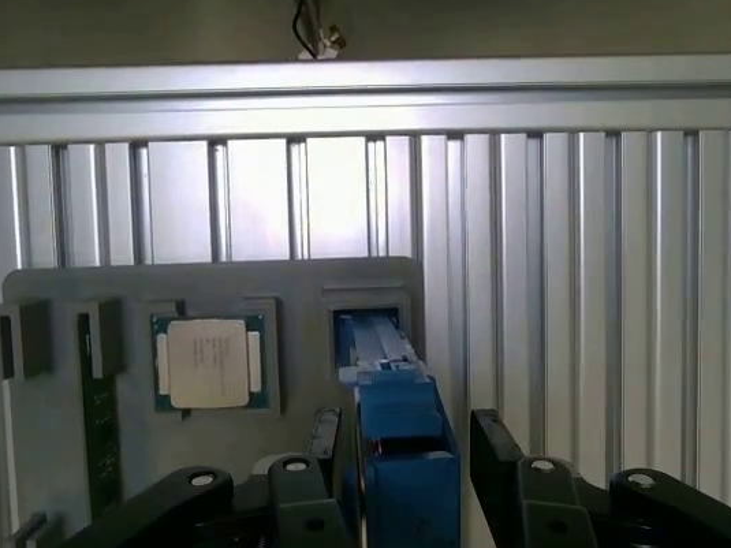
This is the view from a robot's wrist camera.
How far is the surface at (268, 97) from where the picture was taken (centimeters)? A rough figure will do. About 27 centimeters
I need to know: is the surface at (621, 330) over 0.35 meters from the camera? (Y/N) N
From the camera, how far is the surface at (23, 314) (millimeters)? About 243 millimeters
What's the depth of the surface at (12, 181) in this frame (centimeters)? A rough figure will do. About 27 centimeters
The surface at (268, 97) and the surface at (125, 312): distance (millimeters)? About 127 millimeters
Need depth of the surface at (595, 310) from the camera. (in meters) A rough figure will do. About 0.27 meters
